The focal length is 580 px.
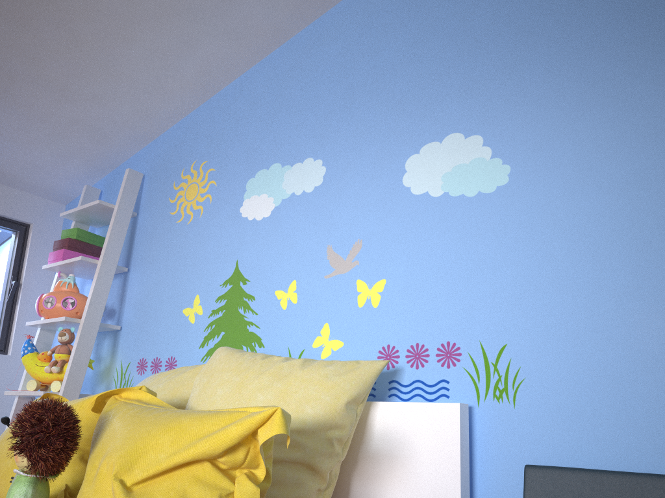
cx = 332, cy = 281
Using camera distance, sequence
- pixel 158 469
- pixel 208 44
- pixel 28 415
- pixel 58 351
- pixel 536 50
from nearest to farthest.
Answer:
1. pixel 158 469
2. pixel 28 415
3. pixel 536 50
4. pixel 208 44
5. pixel 58 351

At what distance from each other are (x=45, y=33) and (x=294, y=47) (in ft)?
2.99

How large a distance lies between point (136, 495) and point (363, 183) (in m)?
1.17

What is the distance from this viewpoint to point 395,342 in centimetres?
169

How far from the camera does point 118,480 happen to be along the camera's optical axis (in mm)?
1141

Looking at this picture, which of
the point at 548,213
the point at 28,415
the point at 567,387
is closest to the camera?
the point at 28,415

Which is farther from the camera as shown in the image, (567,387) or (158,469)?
(567,387)

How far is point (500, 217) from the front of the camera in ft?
5.16

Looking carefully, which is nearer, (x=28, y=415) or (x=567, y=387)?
(x=28, y=415)

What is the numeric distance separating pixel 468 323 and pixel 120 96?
1.80m

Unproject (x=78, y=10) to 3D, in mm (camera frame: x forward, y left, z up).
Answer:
(2028, 894, 956)

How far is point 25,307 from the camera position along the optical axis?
115 inches

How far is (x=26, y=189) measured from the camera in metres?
2.98

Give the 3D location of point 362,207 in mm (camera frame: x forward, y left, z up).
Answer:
(1875, -98, 238)

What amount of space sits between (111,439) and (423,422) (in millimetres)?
756

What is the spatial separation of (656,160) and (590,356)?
0.49 metres

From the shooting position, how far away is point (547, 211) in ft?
4.90

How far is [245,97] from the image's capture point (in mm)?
2381

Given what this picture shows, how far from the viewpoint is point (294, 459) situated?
54.6 inches

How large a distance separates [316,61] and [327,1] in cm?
22

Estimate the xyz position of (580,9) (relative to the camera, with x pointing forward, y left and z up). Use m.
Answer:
(1.56, -0.67, 0.74)

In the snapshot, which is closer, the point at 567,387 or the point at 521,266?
the point at 567,387

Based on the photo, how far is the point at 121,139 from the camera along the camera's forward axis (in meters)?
2.71
